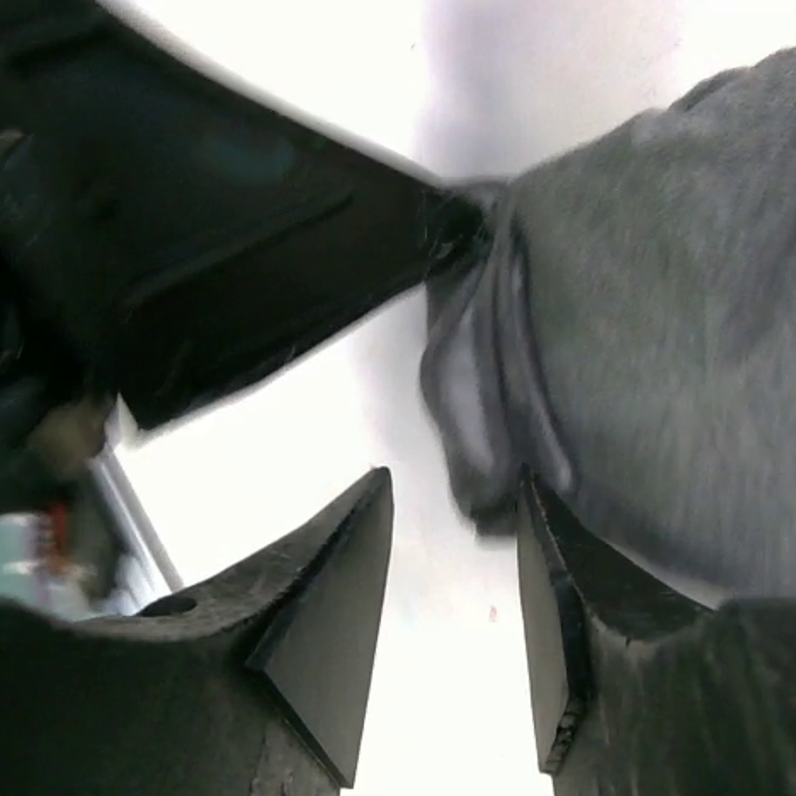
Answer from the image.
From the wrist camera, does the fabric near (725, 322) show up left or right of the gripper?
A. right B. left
A
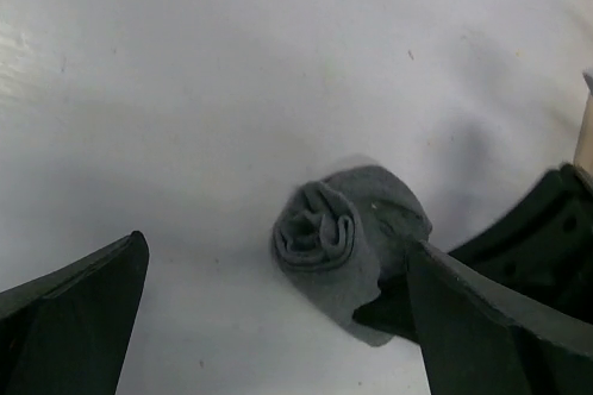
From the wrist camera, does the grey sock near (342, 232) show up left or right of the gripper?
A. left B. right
B
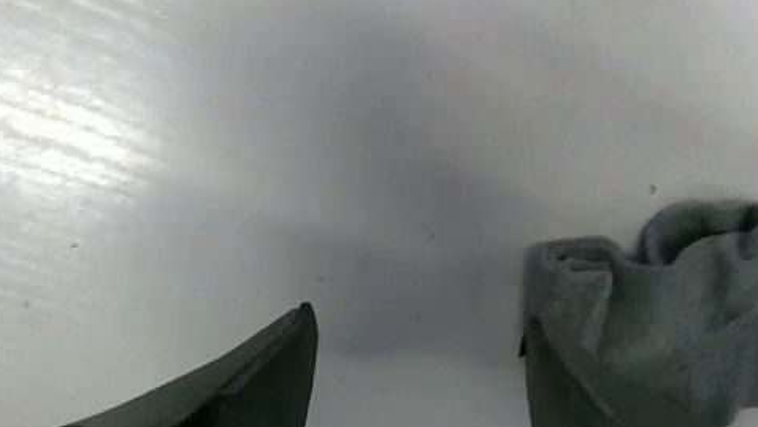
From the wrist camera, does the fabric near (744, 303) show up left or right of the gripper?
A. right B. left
A
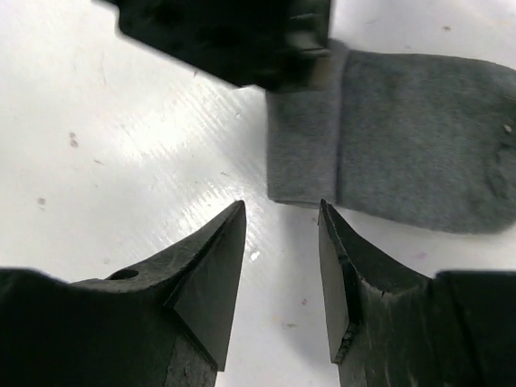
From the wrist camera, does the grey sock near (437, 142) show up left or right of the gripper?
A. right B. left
A
